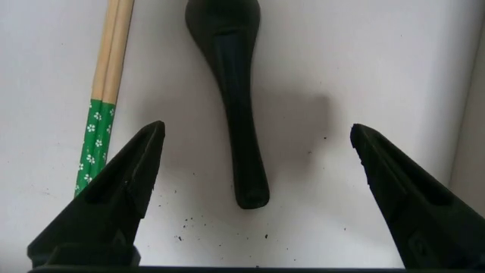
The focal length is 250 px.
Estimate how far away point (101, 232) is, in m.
0.066
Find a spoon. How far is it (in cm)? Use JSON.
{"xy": [236, 98], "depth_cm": 15.9}
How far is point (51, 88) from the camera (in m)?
0.160
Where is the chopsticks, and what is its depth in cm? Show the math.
Position in the image: (106, 76)
Edges: (91, 95), (117, 100)
Size in pixels = √((117 - 91)² + (100 - 95)²) = 26 px
Actual size ≈ 1.6 cm
Distance from the camera = focal length · actual size / size in pixels = 250 · 1.6 / 26 = 15.4 cm
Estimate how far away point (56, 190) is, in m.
0.159
